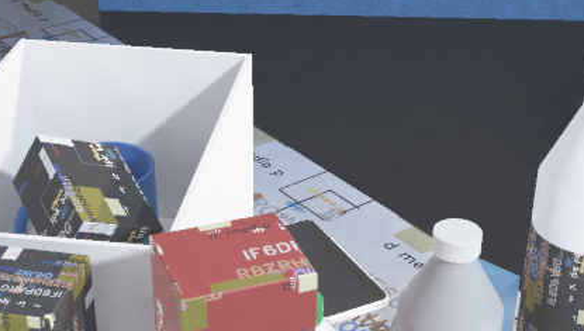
> Which is the more distant of the box located at (83, 193) and the spot at pixel (165, 204)?
spot at pixel (165, 204)
> depth from camera for the spot at pixel (344, 223)
Use millimeters. A rough figure will do. Leave out the unit.
1023
> Distance of the spot at pixel (543, 327) from camera < 2000 millimetres? Yes or no?
yes
> Estimate the distance between the camera and the spot at pixel (45, 69). Use millimeters. A rough figure will do. Leave out the unit.
965
> Please report the distance between the lens and the spot at pixel (325, 265). Use millimeters. A rough figure will do. Leave out the unit.
948
